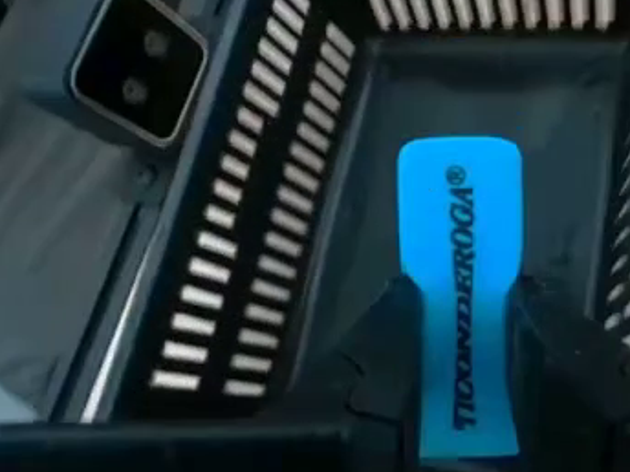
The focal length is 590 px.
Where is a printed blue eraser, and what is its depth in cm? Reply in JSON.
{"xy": [458, 169], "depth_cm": 10.2}
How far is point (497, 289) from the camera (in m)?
0.102
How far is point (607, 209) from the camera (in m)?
0.164
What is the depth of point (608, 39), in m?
0.179
